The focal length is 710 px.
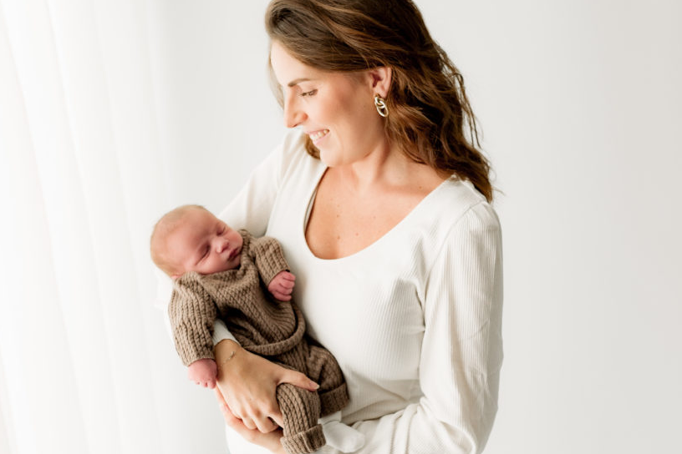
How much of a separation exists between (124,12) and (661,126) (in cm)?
147

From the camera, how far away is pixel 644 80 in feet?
5.93

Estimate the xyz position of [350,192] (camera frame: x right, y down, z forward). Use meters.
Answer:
(0.02, -0.07, 1.39)

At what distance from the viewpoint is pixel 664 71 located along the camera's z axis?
178 cm

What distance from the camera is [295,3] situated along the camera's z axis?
1.24 m

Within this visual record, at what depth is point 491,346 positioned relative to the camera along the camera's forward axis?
1216mm

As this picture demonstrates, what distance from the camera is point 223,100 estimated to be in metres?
2.22

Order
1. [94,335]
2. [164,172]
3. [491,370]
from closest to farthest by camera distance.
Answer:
[491,370] → [94,335] → [164,172]

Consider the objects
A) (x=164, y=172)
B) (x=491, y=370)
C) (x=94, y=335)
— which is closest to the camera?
(x=491, y=370)

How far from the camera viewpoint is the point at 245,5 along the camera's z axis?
212cm

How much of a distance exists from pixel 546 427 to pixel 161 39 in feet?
5.53

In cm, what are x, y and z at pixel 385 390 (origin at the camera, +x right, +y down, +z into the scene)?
(8, 31, 134)

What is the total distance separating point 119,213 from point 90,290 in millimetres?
261

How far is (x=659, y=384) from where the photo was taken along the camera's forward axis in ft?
6.48

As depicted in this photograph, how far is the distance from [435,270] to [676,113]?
97 cm

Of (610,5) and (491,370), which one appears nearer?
(491,370)

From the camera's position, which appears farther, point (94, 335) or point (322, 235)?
point (94, 335)

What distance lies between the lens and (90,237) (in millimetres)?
1639

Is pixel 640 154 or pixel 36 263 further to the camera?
pixel 640 154

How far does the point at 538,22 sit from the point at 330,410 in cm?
117

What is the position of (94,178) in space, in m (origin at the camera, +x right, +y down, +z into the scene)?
(-0.61, -0.12, 1.73)

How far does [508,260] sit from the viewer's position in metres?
2.06

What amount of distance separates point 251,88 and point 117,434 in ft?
3.55
